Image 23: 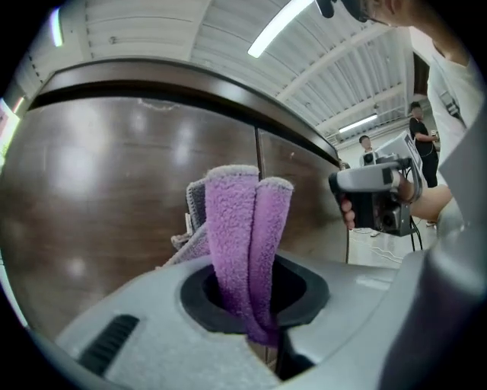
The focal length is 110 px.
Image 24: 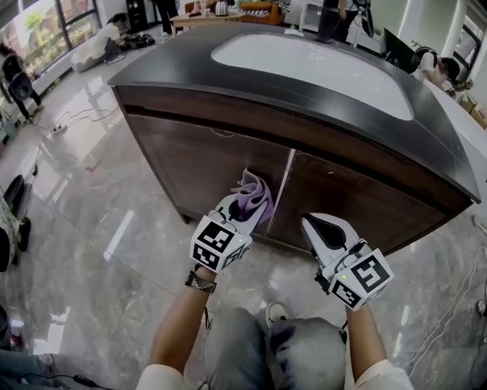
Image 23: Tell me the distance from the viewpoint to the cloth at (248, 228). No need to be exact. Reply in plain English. Its depth is about 8 cm.
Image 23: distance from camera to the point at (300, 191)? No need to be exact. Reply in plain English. It's about 19 cm away.
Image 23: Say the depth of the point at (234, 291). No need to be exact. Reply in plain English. Maybe 7 cm.
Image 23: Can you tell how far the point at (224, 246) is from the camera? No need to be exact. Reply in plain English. Its depth is about 7 cm.
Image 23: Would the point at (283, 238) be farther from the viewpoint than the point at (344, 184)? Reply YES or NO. YES
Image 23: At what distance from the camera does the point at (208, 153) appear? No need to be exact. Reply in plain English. Roughly 11 cm.
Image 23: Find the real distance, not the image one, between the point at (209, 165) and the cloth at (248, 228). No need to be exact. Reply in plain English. About 8 cm, straight-line.
